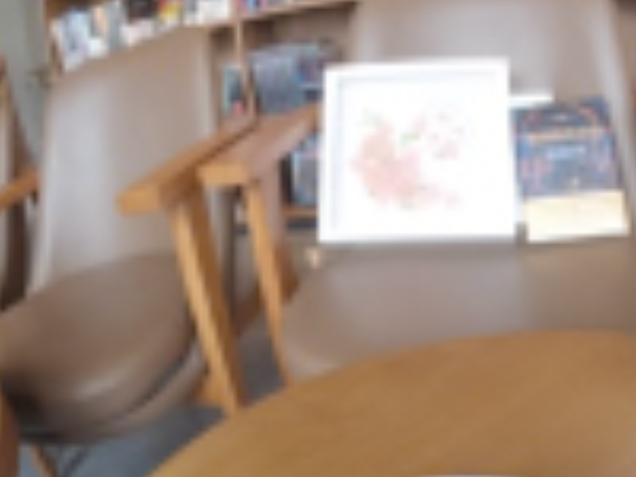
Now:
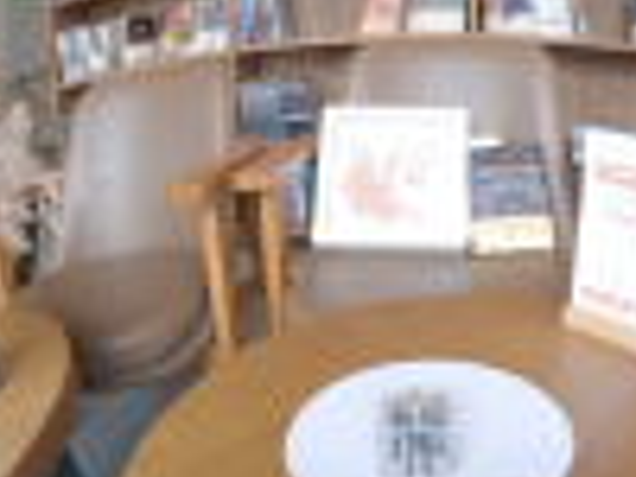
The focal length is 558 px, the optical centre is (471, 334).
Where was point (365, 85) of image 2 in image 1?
[377, 40]
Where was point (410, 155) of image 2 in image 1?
[438, 122]
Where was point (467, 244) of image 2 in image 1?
[517, 232]
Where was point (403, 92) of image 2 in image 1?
[426, 44]
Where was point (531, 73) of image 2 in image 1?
[585, 13]
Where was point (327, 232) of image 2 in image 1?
[337, 225]
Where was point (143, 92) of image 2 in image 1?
[117, 78]
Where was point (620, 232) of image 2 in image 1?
out of view
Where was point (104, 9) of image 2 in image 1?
out of view
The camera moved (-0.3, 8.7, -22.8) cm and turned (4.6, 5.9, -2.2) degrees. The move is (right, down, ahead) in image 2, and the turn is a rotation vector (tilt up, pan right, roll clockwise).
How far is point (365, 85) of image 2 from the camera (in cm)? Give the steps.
In image 1: (377, 40)
Lens distortion: too large to triangulate
Depth ≈ 108.8 cm
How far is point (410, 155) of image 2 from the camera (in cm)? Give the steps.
In image 1: (438, 122)
Lens distortion: too large to triangulate
Depth ≈ 107.6 cm
